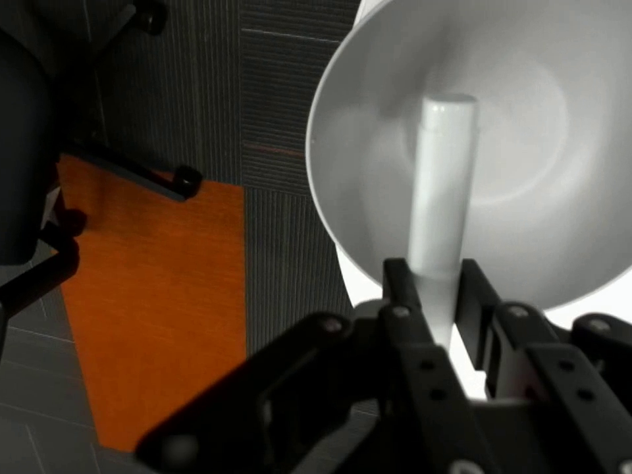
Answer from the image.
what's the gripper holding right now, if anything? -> it's holding a smooth white cylinder-shaped object.
At what distance from the camera does the spot at pixel (307, 449) appear? -> about 0.4 ft
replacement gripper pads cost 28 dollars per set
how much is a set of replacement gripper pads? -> a set of replacement gripper pads costs 28 dollars.
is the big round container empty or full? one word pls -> empty
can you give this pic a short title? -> robot gripper at work from above
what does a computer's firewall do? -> blocks unwanted network traffic
